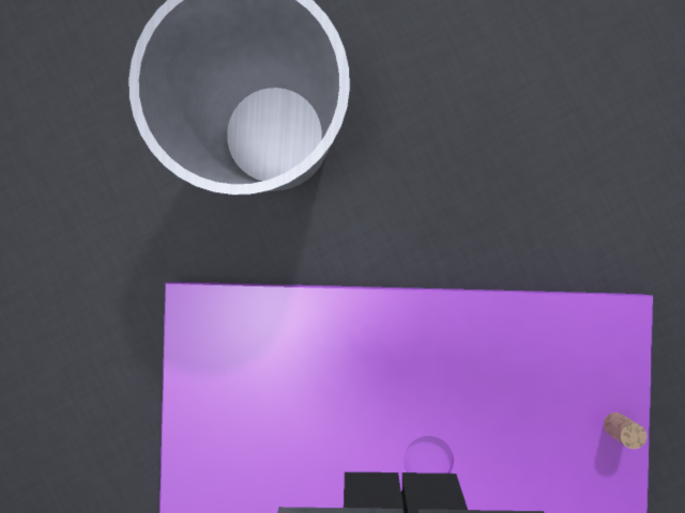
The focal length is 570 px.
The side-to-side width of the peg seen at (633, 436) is 10 mm.
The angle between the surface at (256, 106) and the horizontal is 0°.
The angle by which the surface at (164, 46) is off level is 82°.
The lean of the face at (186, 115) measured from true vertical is 8°.
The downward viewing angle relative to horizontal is 88°.
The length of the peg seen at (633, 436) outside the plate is 15 mm.
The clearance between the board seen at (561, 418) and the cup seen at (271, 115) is 39 mm.
